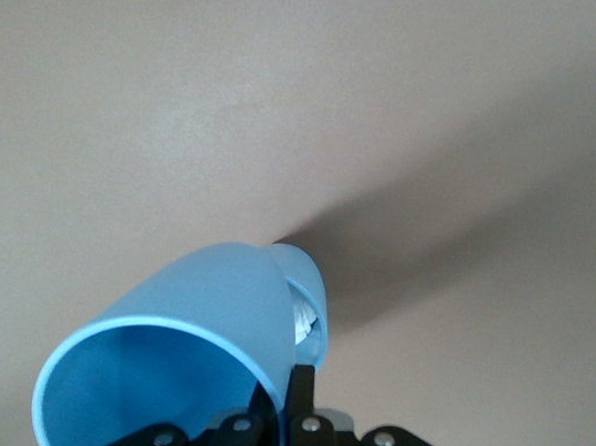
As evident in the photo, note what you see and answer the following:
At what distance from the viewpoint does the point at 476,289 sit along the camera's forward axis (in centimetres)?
32.7

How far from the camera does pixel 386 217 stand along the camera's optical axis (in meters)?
0.326

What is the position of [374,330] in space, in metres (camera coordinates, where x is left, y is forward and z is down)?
(-0.060, 0.344, 0.084)

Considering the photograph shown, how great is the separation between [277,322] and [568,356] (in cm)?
28.7

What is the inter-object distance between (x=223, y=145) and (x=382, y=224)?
0.428 feet

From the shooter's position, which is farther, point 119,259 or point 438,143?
point 119,259

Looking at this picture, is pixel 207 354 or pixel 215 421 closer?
pixel 215 421

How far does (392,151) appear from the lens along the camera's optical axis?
31.6cm

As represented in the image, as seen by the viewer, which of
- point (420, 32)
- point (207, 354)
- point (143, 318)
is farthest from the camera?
point (420, 32)

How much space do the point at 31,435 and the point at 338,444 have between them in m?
0.403

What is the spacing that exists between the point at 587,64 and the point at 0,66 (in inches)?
16.38

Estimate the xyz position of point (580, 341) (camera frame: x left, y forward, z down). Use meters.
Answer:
(-0.215, 0.325, 0.091)

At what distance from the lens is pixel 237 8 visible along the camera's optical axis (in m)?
0.310

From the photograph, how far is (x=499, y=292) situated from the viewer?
32.5 centimetres

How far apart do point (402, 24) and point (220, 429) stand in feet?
0.909

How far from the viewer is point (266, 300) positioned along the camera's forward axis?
0.156 m

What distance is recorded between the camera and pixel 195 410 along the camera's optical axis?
18.7cm

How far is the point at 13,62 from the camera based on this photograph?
1.105 feet

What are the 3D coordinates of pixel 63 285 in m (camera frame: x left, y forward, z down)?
(0.190, 0.369, 0.051)

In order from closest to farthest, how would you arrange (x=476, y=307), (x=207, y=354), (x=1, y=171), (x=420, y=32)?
(x=207, y=354)
(x=420, y=32)
(x=476, y=307)
(x=1, y=171)

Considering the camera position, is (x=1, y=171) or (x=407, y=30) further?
(x=1, y=171)

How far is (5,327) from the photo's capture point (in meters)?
0.384

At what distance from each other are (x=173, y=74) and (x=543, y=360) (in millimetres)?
351
